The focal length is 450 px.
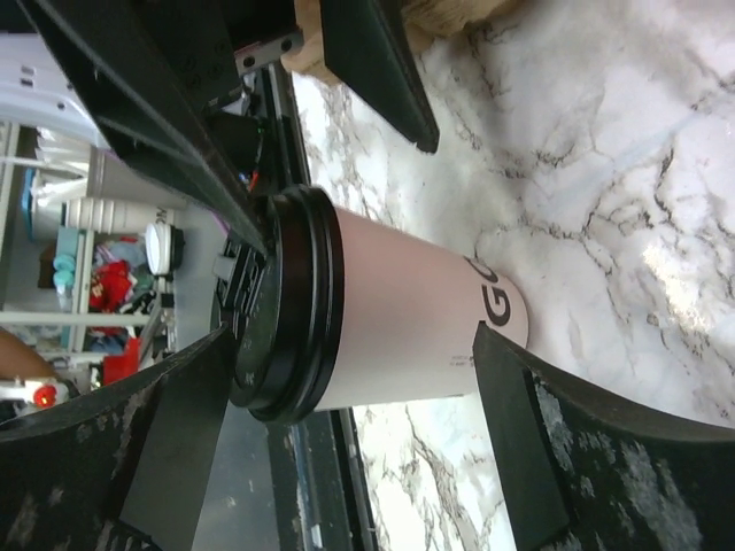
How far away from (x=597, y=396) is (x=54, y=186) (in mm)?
869

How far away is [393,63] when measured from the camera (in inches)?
6.74

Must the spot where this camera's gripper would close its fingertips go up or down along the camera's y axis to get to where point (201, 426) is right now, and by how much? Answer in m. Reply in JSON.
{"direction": "down", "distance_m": 0.020}

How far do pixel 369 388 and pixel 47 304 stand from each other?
245.5 centimetres

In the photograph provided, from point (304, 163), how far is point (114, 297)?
75.00 inches

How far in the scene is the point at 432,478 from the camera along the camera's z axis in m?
0.25

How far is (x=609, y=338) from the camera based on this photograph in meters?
0.18

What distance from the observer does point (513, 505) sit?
0.358ft

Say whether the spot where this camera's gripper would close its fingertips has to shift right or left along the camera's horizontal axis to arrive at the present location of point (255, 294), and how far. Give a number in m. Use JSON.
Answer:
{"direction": "left", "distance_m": 0.032}

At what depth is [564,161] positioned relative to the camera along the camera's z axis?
199mm

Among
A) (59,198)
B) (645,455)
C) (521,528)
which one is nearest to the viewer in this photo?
(645,455)

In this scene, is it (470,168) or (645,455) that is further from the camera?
(470,168)

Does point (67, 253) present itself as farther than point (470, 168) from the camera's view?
Yes

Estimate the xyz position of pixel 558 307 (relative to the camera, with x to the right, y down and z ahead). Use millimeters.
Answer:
(82, 13, 197)

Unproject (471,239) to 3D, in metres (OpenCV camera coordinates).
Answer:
(0.054, -0.021, 0.242)

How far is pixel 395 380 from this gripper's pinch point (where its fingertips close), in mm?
25

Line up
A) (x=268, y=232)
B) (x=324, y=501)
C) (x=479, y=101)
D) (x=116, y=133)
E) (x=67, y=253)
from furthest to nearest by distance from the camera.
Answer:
1. (x=67, y=253)
2. (x=324, y=501)
3. (x=479, y=101)
4. (x=116, y=133)
5. (x=268, y=232)

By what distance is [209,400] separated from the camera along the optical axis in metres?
0.13

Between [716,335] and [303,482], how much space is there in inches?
12.87

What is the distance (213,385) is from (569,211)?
159 mm

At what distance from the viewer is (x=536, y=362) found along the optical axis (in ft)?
0.35

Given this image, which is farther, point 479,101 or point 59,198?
point 59,198

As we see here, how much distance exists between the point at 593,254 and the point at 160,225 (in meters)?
0.78

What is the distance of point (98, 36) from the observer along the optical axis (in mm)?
124

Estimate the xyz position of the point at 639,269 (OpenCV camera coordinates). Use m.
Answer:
(0.102, -0.003, 0.170)

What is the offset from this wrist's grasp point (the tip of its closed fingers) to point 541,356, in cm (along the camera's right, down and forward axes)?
(8.3, 1.6, 5.4)

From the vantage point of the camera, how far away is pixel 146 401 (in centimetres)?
9.2
